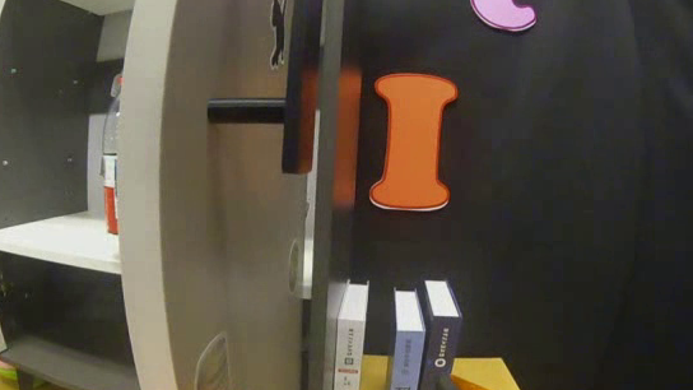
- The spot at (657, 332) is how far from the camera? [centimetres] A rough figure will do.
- Depth: 70cm.
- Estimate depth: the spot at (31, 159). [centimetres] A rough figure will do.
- Somewhere near 54cm.
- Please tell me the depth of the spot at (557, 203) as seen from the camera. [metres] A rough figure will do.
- The spot at (557, 203) sits about 0.84m away.
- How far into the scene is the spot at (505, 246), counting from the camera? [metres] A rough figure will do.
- Somewhere near 0.86m.
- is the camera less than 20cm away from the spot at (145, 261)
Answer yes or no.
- Yes
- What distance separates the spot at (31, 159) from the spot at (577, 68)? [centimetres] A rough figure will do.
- Approximately 115cm.
